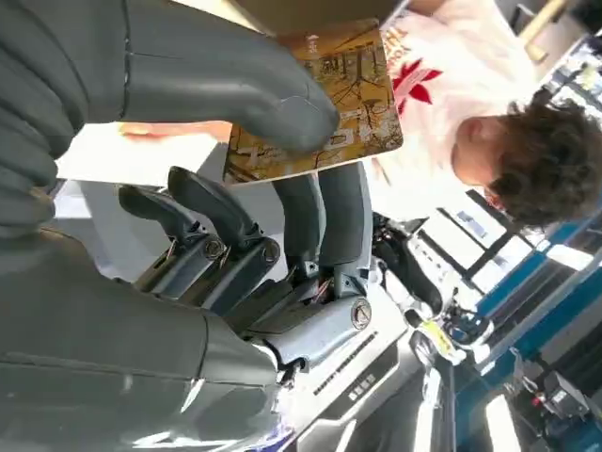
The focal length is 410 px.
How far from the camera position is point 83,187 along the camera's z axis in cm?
169.3

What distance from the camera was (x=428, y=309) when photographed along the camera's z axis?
1.898m

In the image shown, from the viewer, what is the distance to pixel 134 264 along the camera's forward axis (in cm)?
151.2

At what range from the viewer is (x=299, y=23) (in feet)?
1.010

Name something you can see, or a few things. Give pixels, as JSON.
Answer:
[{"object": "gold card", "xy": [350, 85]}, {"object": "person", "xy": [491, 141]}]

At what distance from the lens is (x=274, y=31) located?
0.322 metres
